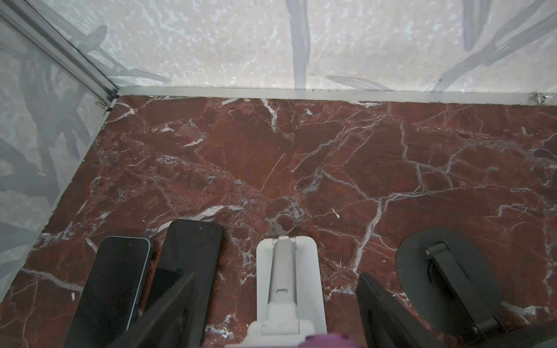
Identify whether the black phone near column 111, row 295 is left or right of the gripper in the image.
Left
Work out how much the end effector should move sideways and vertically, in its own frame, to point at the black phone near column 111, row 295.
184 mm to the left, 124 mm down
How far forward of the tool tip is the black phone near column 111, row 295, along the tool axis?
About 79 mm
